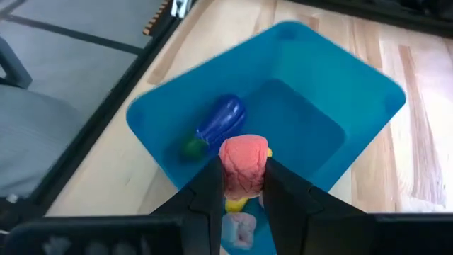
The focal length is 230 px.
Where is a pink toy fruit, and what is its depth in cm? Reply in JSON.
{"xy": [243, 164], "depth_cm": 10.0}
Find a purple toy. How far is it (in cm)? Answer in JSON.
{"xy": [221, 118], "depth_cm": 19.7}
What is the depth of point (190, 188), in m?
0.073
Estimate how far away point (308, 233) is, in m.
0.062
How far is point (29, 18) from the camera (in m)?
1.676
